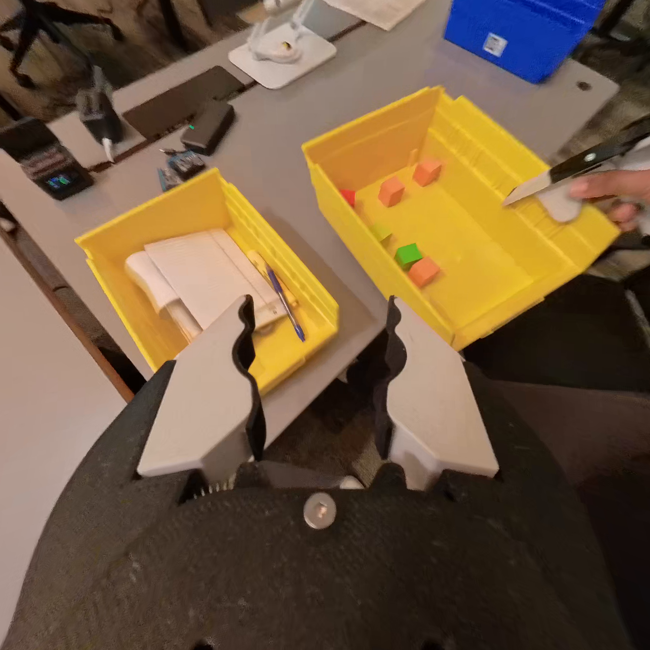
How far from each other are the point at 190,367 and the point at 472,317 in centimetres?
35.6

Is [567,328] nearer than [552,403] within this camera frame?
No

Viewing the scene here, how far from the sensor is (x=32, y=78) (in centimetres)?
157.5

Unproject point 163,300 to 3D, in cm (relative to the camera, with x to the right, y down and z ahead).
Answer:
(-22.5, -3.4, 37.8)

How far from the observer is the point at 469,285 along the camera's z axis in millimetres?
368

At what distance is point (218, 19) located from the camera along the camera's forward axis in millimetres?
440

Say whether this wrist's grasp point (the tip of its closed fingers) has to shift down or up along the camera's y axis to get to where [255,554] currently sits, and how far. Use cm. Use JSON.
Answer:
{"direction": "down", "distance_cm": 5.2}

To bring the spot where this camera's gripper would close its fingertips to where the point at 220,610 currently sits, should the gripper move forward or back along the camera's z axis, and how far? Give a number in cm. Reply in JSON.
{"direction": "back", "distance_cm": 11.3}

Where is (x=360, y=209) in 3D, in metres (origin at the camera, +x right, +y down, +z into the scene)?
(0.053, -0.174, 0.410)

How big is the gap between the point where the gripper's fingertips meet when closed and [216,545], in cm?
12.0

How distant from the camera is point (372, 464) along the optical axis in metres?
1.03

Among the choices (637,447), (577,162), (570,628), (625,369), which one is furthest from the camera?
(625,369)

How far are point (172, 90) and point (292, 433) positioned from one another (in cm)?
105.4

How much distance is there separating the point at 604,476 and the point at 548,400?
111 millimetres

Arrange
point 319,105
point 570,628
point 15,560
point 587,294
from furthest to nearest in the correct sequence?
point 587,294, point 319,105, point 15,560, point 570,628

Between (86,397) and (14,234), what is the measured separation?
1487mm

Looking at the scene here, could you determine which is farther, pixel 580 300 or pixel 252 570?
pixel 580 300

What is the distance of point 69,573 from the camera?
0.05m

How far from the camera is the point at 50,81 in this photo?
157.6 cm

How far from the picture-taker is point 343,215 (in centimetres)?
32.3

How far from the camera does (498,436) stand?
0.07 m

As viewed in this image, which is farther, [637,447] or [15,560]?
[15,560]

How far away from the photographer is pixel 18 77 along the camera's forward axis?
150.5 centimetres

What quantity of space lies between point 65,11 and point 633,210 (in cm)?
274.7

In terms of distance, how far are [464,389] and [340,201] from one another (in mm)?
279

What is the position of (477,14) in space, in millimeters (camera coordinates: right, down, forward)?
(355, -725, 635)

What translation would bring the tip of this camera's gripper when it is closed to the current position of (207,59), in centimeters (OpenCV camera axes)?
(-27.1, -59.9, 47.8)
